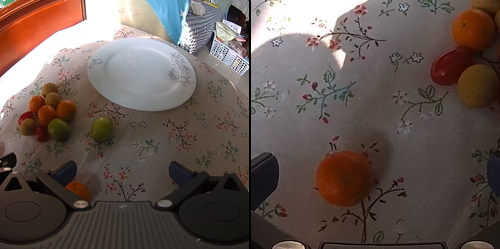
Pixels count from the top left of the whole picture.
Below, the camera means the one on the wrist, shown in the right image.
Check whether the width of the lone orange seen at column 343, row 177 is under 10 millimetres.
nope
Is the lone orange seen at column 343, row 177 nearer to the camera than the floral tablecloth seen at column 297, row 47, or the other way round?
the lone orange
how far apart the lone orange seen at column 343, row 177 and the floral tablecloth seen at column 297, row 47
about 11.9 centimetres
